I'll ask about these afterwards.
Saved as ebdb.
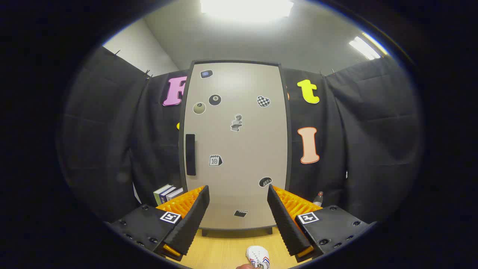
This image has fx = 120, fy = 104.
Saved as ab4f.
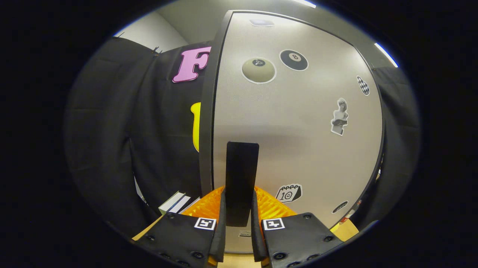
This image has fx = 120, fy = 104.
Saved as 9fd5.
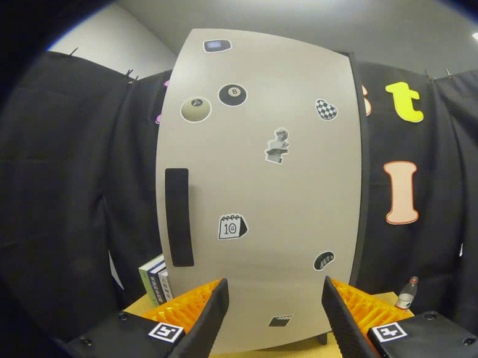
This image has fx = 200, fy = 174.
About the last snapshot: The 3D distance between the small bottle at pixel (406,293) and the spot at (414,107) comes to 33.9in.
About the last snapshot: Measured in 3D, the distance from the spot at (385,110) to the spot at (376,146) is 7.7in.
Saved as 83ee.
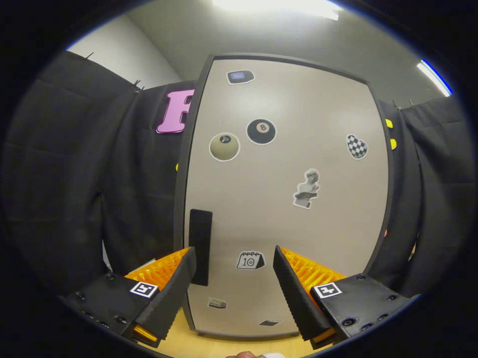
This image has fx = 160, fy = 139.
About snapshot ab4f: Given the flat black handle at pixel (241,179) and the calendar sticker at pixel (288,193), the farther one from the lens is the calendar sticker.
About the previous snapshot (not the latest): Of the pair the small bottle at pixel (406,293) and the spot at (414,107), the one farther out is the spot at (414,107).
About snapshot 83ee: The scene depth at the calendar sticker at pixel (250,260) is 8.7in.
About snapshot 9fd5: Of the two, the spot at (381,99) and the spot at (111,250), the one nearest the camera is the spot at (381,99).
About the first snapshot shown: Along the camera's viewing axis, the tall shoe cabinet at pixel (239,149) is 15.2in out.
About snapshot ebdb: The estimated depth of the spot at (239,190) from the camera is 15.1in.
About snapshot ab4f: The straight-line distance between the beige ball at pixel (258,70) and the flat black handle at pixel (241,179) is 6.0in.
